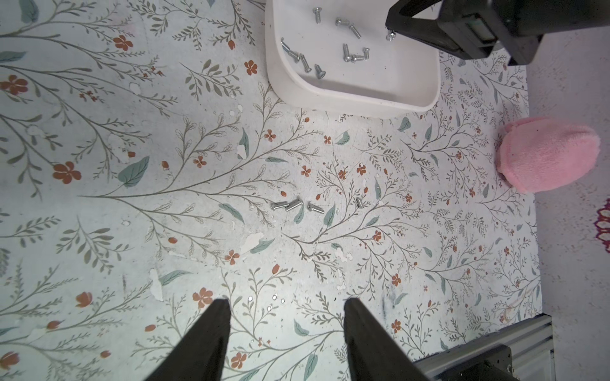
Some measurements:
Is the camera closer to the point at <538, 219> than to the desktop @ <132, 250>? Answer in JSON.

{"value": false}

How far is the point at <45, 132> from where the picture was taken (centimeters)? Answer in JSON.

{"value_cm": 18}

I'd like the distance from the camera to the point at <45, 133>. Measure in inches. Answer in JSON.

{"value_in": 7}

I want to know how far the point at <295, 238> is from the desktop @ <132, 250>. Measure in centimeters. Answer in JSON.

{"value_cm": 17}

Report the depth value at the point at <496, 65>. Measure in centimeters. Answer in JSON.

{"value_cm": 49}

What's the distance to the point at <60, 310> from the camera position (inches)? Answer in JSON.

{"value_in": 7}

